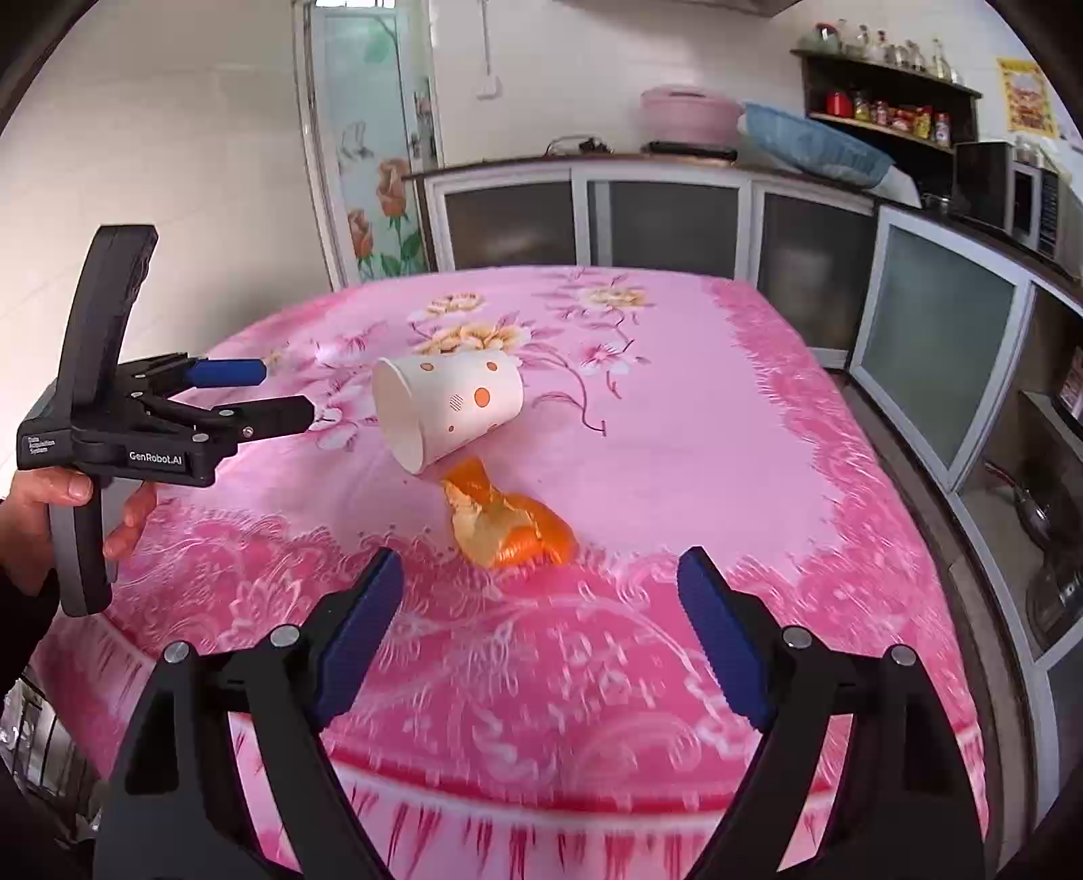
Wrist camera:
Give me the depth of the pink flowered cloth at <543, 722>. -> Approximately 13.6 centimeters
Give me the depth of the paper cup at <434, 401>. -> Approximately 22.9 centimeters
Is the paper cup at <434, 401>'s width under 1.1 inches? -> No
